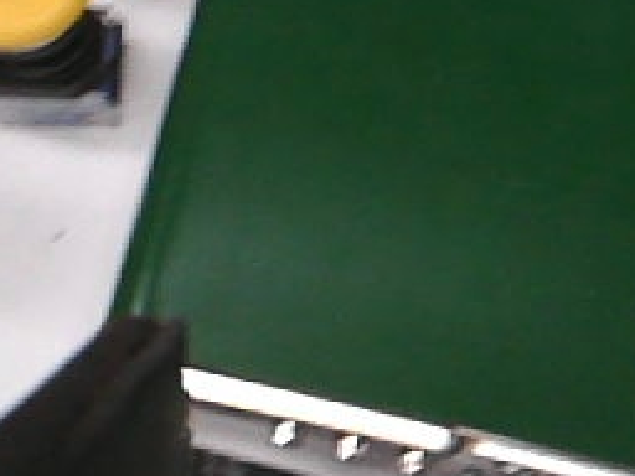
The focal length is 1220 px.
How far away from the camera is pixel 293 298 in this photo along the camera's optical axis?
0.906 feet

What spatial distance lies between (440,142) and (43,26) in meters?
0.096

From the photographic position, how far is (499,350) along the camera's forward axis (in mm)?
274

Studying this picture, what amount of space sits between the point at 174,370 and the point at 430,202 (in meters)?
0.177

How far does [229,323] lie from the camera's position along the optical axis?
10.79 inches

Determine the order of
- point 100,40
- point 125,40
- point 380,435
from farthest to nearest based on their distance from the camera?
point 125,40 → point 100,40 → point 380,435

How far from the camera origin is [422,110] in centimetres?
28.9

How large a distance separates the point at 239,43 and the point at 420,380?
90 millimetres

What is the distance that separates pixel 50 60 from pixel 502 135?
11.8 cm

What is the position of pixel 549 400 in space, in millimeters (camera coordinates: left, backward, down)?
(-51, -272, 36)

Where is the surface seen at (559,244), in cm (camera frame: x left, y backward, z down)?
(-5.6, -28.1, 0.2)

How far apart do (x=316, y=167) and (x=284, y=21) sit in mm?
38

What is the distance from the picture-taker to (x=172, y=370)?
0.360 ft

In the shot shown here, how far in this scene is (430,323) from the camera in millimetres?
276

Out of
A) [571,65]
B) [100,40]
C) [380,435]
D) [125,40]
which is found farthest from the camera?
[125,40]

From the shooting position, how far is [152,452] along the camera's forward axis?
105mm

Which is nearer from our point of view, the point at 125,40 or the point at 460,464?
the point at 460,464

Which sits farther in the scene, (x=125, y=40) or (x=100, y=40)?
(x=125, y=40)

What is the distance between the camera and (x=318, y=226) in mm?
281

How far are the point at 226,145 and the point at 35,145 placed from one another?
0.301 feet

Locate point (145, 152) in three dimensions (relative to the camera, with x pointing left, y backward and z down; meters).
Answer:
(0.049, -0.355, -0.025)

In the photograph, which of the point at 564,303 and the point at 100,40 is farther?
the point at 100,40

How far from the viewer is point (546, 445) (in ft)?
0.884
